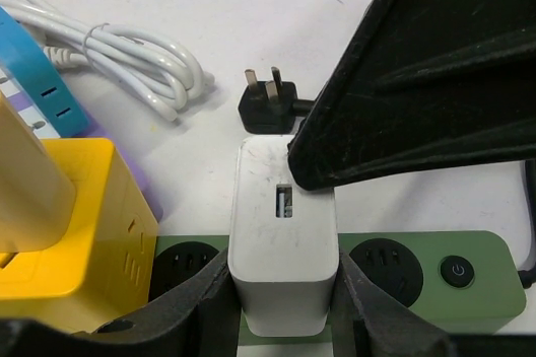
Of the yellow cube adapter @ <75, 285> or the white plug @ <282, 255>, which would a right-moving sweep hit last?
Answer:
The white plug
With one ping from a sonar on the camera, would it pick up the echo off the black plug @ <267, 113> after the one off the yellow cube adapter?
Answer:
Yes
A point further along the ray from the black plug @ <267, 113> past the green power strip lies on which side of the green power strip, right or left?
Answer:
Right
If you push the green power strip toward the centre of the photo, on which side of it are you, left or right?
Answer:
Right
Turning the photo upside down by spinning it 180 degrees, on which side would the yellow cube adapter appear, left or right?
Answer:
Right
